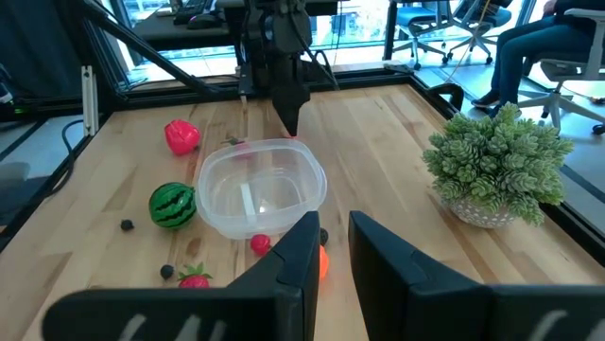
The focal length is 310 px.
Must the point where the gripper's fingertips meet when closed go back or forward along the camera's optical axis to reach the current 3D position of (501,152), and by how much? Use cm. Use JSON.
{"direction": "forward", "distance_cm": 21.8}

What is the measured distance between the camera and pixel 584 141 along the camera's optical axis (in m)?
2.18

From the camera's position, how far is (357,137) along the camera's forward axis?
58.8cm

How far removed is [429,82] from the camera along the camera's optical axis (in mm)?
743

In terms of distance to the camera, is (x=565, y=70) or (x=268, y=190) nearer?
(x=268, y=190)

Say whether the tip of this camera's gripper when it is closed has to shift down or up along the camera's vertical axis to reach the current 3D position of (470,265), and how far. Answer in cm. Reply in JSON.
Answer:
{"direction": "down", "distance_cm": 9.4}

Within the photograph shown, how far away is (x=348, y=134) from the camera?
0.60 m

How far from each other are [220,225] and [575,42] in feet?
8.17

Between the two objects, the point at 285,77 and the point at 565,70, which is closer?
the point at 285,77

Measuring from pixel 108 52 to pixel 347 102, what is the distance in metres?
0.56

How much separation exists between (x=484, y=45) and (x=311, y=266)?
4.20m

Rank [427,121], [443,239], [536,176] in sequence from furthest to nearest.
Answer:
1. [427,121]
2. [443,239]
3. [536,176]

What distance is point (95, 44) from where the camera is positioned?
649mm

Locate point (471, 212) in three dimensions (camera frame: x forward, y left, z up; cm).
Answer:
(37.2, -19.9, -5.1)

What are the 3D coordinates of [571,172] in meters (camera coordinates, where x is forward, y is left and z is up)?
(1.910, -1.658, -0.013)

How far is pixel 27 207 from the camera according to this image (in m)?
0.46

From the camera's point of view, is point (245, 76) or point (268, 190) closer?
point (268, 190)

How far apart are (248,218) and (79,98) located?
65.4 centimetres

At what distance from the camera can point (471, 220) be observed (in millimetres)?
383

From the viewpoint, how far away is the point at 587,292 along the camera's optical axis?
3.5cm

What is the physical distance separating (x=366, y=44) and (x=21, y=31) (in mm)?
3135

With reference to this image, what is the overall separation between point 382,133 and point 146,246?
17.44 inches

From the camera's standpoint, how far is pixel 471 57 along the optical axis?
3.49m

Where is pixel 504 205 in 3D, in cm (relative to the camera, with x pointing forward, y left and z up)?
(33.2, -21.4, -3.7)

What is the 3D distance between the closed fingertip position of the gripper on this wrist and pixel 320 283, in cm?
26.7

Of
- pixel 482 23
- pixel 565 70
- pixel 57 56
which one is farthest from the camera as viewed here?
pixel 482 23

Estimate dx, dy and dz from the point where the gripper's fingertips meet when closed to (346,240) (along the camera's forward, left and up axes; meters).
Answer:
(0.284, -0.039, -0.070)
